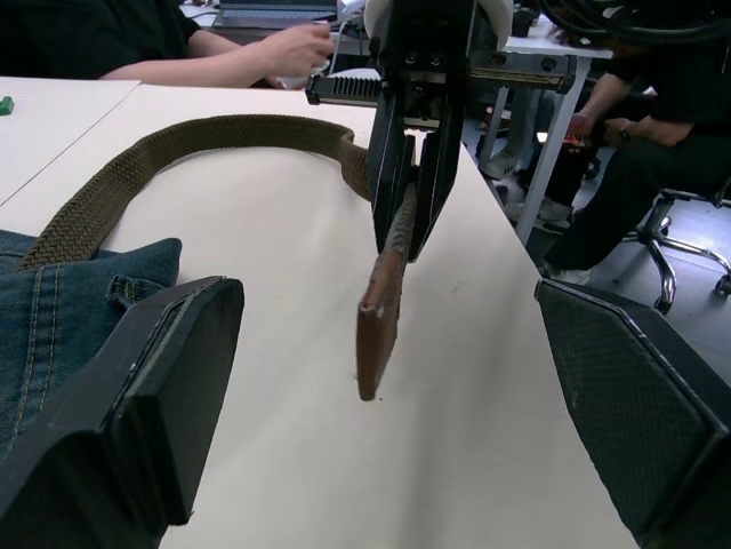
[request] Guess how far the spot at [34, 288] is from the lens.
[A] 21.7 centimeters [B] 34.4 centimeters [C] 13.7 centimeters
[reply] A
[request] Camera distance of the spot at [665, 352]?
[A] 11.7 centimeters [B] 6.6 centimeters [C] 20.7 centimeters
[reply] B
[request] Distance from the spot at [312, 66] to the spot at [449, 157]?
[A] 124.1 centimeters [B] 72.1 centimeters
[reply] B
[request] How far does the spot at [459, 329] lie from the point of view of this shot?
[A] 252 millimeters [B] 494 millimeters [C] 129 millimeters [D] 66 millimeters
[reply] A
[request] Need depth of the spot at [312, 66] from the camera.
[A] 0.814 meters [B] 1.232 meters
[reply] A
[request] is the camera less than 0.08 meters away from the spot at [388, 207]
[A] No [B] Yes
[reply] A
